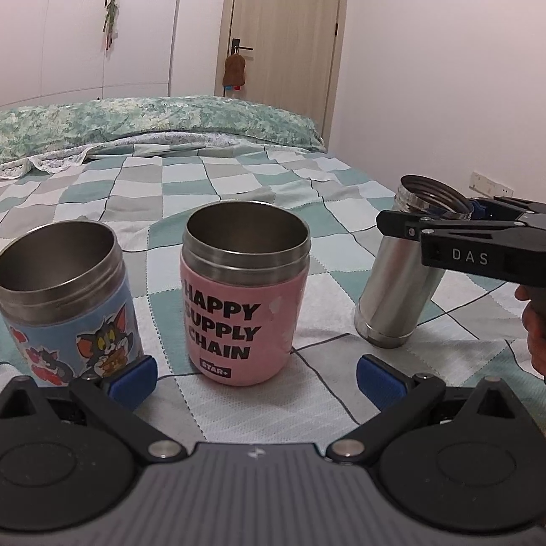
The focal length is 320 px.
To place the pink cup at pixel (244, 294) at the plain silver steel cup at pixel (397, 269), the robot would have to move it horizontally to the right in the image.
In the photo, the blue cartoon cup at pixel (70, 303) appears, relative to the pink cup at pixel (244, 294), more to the left.
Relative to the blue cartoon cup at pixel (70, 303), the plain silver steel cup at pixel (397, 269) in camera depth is farther.
